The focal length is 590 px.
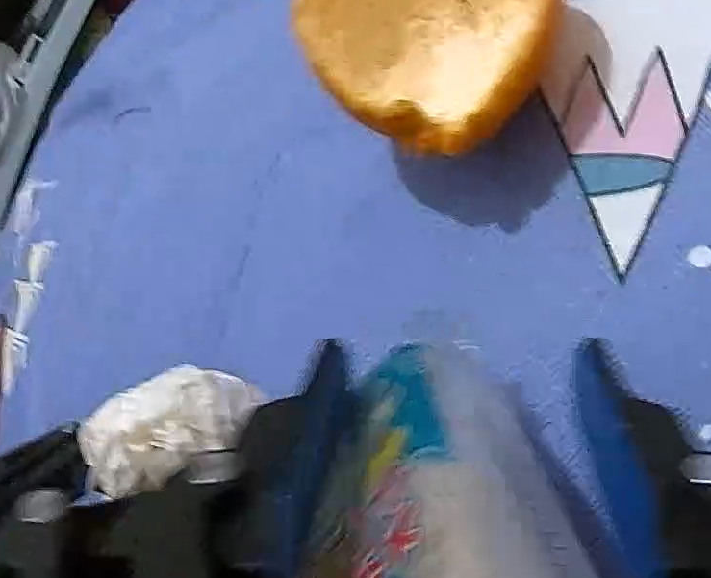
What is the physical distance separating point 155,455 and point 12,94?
102.7 cm

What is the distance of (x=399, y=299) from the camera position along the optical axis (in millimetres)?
180

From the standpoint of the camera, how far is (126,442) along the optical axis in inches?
6.16

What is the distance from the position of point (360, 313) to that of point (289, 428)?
9.5cm

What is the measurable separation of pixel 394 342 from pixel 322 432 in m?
0.08

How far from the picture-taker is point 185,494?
82 mm

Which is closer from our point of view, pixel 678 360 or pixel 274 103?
pixel 678 360

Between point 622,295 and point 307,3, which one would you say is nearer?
point 622,295

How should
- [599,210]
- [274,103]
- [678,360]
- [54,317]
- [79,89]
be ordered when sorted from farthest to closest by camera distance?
1. [79,89]
2. [54,317]
3. [274,103]
4. [599,210]
5. [678,360]

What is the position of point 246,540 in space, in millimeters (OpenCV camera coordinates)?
(-16, 35, 76)

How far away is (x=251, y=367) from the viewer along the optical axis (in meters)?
0.22

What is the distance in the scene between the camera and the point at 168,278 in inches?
11.11

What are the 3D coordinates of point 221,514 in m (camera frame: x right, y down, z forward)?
(-0.020, 0.033, 0.081)

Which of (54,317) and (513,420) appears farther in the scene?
(54,317)

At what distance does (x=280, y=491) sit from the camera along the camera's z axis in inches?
3.26

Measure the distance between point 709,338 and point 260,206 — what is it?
183mm

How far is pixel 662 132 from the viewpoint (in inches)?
5.38

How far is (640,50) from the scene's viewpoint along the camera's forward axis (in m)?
0.15

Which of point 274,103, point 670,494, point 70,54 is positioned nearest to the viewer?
point 670,494

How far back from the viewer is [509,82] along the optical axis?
130 millimetres

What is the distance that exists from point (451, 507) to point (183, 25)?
17.01 inches

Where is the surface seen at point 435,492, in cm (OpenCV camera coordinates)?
(1.3, 3.5, 9.7)
